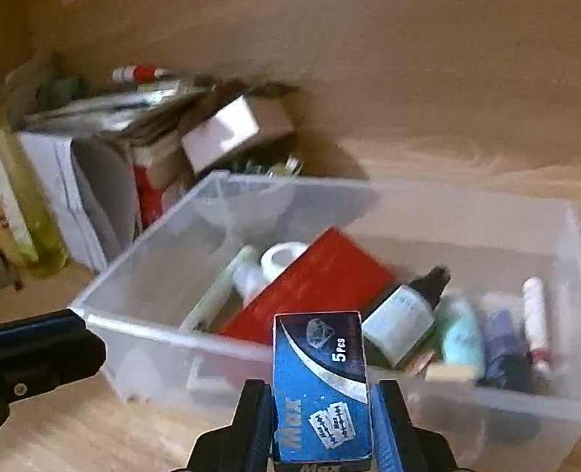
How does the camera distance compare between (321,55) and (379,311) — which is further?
(321,55)

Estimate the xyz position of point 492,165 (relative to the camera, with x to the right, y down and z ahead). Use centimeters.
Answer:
(17.2, -6.4, 36.3)

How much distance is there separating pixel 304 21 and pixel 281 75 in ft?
0.18

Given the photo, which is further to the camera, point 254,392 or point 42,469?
point 42,469

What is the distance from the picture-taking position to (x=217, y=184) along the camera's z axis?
34.4 centimetres

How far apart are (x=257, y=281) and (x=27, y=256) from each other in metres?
0.26

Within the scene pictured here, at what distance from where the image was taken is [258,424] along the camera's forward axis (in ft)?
0.32

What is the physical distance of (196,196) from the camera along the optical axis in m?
0.32

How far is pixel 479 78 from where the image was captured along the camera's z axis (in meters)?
0.33

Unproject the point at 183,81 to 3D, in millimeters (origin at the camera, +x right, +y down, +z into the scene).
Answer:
(-101, -146, 405)

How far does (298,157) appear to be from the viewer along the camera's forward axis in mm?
397

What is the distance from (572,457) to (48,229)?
46.4 cm

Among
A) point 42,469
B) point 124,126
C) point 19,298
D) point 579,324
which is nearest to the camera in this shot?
point 579,324

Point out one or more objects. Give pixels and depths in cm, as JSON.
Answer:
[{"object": "red box", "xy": [310, 281], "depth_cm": 27.5}, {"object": "blue box", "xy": [321, 384], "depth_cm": 12.3}]

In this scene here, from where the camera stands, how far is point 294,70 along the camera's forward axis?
396 mm

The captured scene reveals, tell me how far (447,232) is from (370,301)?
0.08m

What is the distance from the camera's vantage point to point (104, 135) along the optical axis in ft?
1.09

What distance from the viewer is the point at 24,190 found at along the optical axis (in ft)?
1.24
